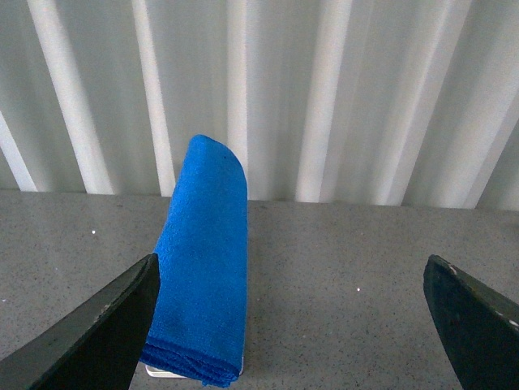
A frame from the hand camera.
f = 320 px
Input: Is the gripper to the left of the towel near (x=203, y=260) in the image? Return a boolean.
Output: false
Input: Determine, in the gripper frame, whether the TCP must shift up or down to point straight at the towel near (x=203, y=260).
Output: down
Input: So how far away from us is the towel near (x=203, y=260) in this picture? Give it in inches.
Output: 12.0 inches
